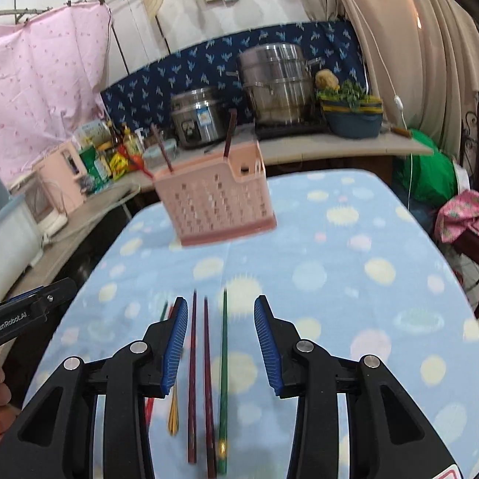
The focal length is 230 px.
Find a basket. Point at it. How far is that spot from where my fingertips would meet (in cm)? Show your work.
Where the fingertips would meet: at (222, 310), depth ≈ 12.9 cm
Basket: at (213, 198), depth ≈ 36.9 cm
Ahead = object depth − fingertip depth = 36.9 − 12.9 = 24.0 cm
Right of the fingertips ≈ -1.2 cm
Down from the fingertips ≈ -11.7 cm
Distance = √(ahead² + right² + down²) = √(24.0² + (-1.2)² + (-11.7)²) = 26.7 cm
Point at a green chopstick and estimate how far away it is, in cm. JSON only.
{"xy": [221, 441], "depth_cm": 16.0}
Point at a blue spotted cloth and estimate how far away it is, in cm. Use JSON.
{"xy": [346, 266], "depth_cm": 28.1}
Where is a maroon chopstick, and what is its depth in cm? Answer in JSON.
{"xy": [193, 378], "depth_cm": 22.7}
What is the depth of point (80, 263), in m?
0.641
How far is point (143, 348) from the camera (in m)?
0.075
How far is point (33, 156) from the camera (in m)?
0.656
